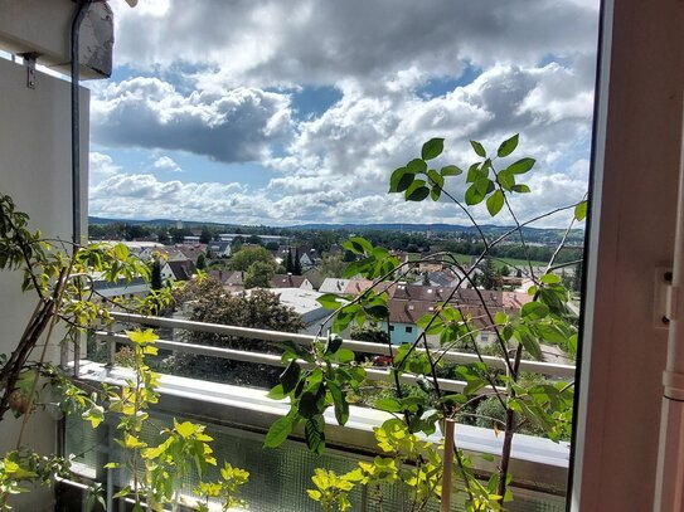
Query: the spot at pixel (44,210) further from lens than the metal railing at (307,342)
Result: yes
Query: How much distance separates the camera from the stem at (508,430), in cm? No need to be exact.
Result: approx. 190 cm
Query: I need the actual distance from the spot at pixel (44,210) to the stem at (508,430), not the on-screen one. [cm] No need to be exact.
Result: approx. 274 cm
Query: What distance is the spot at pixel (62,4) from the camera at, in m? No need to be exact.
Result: approx. 2.90 m
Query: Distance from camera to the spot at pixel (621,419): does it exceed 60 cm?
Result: yes
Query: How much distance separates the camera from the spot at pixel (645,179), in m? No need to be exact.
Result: approx. 1.45 m
